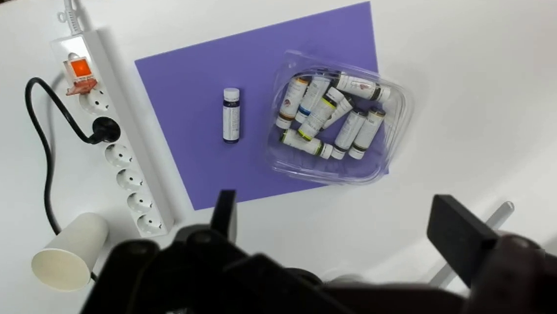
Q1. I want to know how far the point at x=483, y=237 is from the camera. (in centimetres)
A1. Its depth is about 12.7cm.

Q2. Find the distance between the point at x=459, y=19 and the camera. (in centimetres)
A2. 48.5cm, roughly.

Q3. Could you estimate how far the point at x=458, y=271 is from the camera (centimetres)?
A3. Somewhere near 13.8cm.

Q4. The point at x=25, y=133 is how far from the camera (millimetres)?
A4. The depth is 549mm.

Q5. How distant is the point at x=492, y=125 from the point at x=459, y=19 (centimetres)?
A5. Close to 17.1cm.

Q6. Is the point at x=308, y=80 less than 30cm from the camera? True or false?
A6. false

